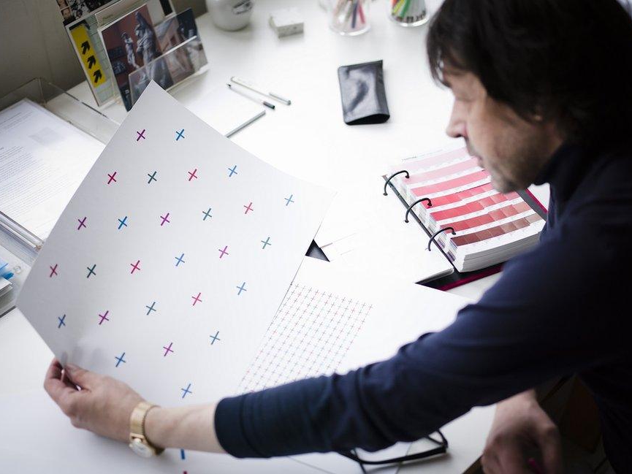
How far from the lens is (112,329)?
974 mm

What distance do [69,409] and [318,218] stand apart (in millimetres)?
481

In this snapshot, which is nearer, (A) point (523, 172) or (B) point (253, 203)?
(A) point (523, 172)

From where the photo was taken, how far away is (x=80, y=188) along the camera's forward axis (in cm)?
97

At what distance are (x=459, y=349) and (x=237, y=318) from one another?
15.6 inches

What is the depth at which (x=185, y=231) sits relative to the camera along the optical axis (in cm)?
106

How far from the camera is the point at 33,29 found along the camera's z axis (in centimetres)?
144

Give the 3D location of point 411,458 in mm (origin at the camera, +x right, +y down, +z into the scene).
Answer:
(122, 282, 866)

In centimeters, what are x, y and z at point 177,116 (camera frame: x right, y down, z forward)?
(-22, -19, 108)

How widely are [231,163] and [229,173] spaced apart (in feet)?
0.06

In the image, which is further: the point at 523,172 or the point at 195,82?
the point at 195,82

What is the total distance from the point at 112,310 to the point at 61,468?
22 centimetres

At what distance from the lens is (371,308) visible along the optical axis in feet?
3.38

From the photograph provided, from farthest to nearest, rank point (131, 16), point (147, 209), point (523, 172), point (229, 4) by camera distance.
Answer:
point (229, 4)
point (131, 16)
point (147, 209)
point (523, 172)

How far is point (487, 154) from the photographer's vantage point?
2.87 feet

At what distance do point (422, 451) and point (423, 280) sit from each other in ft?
0.98

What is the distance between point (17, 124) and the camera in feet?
4.49

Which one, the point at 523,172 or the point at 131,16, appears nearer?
the point at 523,172

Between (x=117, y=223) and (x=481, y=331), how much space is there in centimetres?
55

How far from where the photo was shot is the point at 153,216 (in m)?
1.04

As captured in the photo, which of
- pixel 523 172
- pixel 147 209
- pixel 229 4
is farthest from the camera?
pixel 229 4

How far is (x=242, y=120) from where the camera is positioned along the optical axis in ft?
4.61

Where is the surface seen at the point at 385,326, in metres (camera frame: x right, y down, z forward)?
(0.10, 0.13, 1.01)
